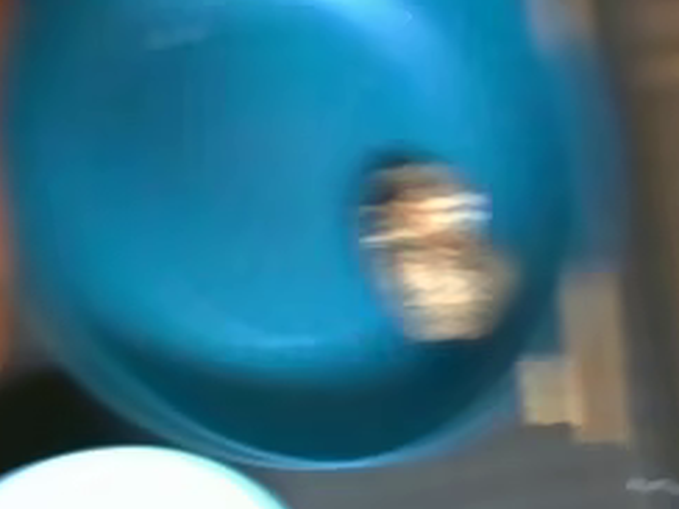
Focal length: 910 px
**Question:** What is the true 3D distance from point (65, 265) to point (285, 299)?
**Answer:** 3.1 inches

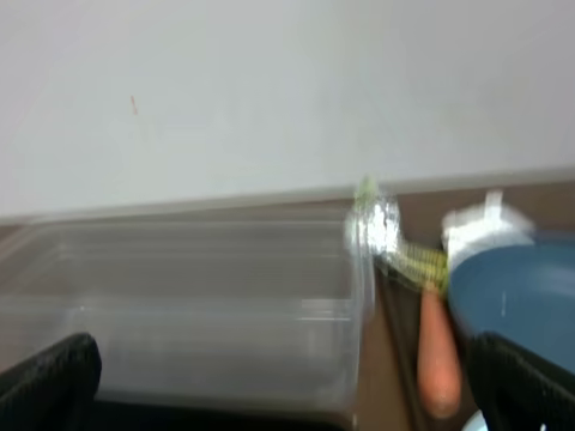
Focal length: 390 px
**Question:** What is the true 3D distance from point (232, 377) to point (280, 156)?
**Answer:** 15.2 inches

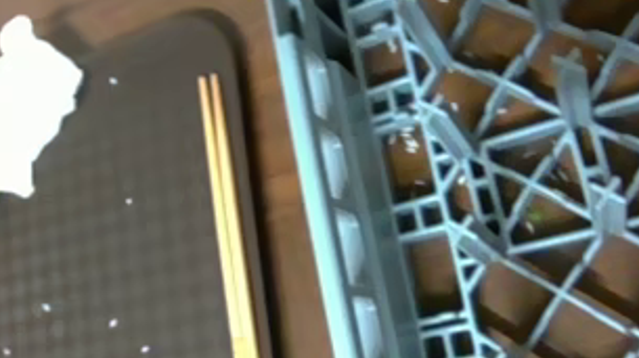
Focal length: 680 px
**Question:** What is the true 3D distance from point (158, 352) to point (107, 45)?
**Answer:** 8.8 inches

